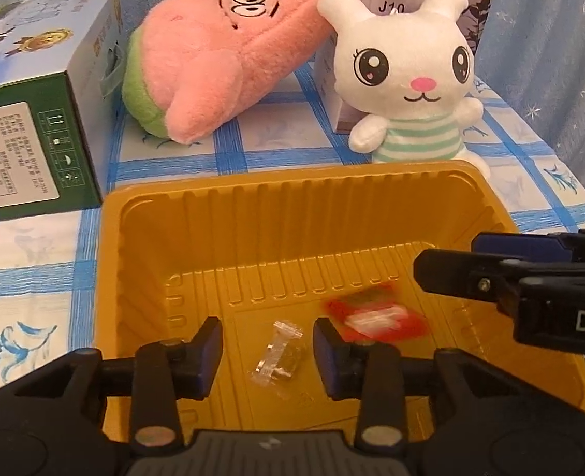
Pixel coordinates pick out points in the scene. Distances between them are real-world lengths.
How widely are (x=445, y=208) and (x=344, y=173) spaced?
0.10m

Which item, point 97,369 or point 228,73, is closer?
point 97,369

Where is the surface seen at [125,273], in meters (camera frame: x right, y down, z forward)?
(-0.090, 0.019, 0.196)

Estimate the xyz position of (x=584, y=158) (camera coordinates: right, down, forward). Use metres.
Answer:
(0.676, -0.176, 0.687)

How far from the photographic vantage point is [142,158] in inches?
13.30

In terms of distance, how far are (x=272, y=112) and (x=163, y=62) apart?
146 millimetres

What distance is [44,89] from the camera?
0.20m

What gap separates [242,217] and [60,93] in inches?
5.94

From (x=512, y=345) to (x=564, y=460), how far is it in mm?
216

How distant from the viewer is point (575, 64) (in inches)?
19.73

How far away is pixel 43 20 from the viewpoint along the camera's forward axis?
0.867ft

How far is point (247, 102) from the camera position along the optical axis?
0.34 metres

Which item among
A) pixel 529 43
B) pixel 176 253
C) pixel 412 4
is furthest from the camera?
pixel 529 43

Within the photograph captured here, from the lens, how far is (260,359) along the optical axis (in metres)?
0.23

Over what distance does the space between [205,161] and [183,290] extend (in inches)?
5.44

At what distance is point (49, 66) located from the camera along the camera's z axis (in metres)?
0.20

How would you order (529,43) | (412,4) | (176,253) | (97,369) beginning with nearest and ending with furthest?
(97,369) → (176,253) → (412,4) → (529,43)

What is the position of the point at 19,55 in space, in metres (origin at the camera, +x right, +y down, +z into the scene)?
(-0.205, -0.139, 0.215)

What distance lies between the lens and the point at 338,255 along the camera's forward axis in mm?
292

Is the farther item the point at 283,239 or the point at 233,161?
the point at 233,161

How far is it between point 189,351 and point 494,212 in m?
0.24

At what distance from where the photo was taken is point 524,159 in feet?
1.35

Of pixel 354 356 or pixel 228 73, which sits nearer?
pixel 354 356
